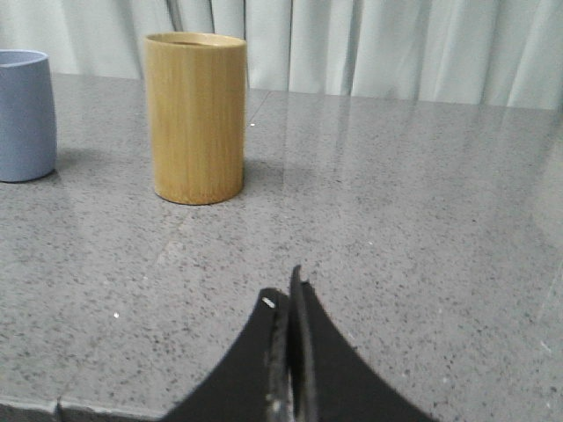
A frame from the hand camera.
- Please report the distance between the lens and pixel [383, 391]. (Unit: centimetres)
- 6.8 cm
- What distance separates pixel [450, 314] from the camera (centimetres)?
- 26.1 cm
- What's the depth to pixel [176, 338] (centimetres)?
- 23.5 cm
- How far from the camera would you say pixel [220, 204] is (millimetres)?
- 375 mm
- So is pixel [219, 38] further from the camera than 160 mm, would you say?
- yes
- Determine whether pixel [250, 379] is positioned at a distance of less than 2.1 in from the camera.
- no
